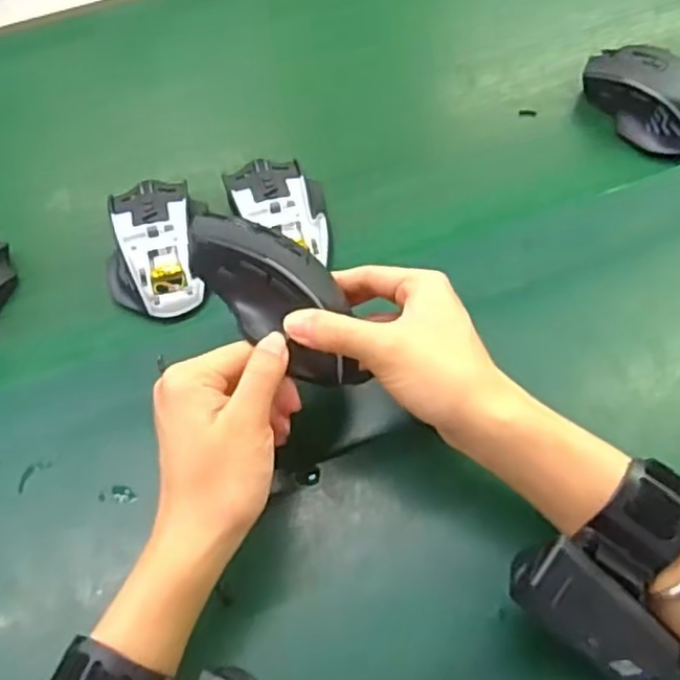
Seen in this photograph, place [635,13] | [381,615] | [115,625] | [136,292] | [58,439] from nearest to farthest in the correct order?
[115,625] → [381,615] → [58,439] → [136,292] → [635,13]

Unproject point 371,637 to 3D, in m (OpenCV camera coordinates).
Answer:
(0.015, 0.148, 0.368)

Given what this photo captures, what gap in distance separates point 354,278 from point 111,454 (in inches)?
7.00

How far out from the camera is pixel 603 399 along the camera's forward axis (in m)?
0.441

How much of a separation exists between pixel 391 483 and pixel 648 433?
154 mm

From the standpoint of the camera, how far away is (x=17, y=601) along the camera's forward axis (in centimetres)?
38.4

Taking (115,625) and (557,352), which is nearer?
(115,625)

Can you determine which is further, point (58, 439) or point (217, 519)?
point (58, 439)

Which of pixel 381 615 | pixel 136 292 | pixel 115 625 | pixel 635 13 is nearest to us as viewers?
pixel 115 625

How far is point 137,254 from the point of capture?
1.529 ft

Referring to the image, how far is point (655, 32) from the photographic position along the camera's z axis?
619 mm

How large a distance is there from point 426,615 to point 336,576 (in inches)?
1.93

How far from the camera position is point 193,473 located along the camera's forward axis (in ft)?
1.078

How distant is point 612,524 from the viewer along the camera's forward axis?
0.340 m

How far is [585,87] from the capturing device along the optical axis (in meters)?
0.573

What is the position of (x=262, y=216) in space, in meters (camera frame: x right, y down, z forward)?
(-0.054, -0.084, 0.478)

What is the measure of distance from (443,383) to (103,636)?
0.629 ft

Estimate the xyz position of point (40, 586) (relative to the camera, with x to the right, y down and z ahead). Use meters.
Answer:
(-0.165, 0.135, 0.386)

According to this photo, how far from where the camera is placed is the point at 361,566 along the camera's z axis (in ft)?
1.269

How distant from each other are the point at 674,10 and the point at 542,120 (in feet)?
0.583

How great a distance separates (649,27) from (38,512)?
615 mm

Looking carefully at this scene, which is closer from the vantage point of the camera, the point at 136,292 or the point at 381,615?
the point at 381,615

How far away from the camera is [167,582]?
31.7cm
